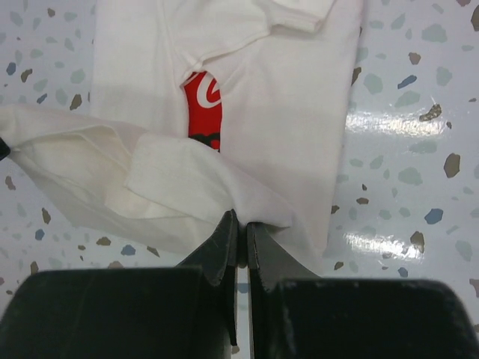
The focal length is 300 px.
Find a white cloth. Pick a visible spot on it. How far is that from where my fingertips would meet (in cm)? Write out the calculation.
Where the fingertips would meet: at (242, 219), depth: about 14.9 cm
White cloth: at (278, 56), depth: about 26.9 cm
Forward = object depth - fingertip depth = 26.9 - 14.9 = 12.0 cm
Right of the fingertips: about 3.2 cm
Down from the fingertips: about -13.5 cm
Straight-line distance = sqrt(forward^2 + right^2 + down^2) = sqrt(12.0^2 + 3.2^2 + (-13.5)^2) = 18.3 cm
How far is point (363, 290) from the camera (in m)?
0.032
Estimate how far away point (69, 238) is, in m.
0.339
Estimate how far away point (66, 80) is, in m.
0.321
